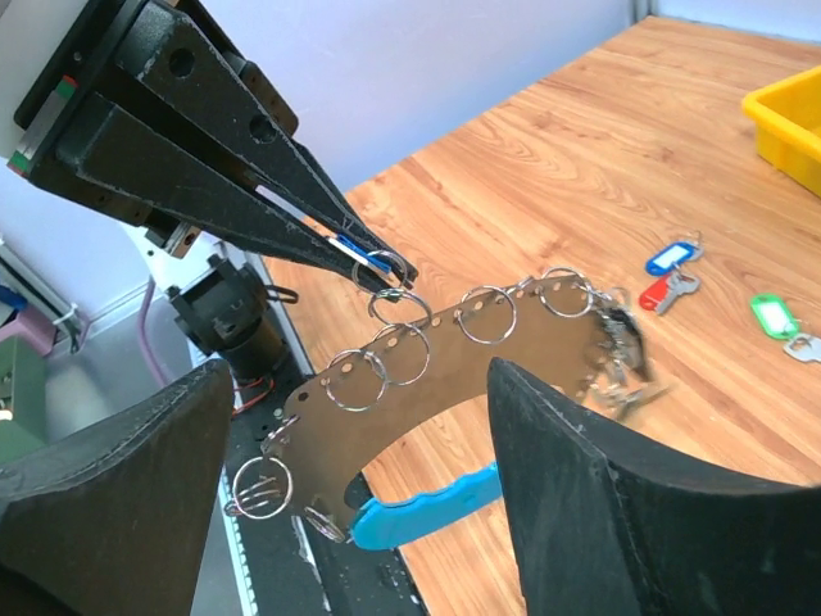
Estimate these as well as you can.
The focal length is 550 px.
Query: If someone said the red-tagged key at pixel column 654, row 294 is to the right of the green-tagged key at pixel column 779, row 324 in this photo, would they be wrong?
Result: Yes
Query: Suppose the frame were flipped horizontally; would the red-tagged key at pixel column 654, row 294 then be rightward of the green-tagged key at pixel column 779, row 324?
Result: Yes
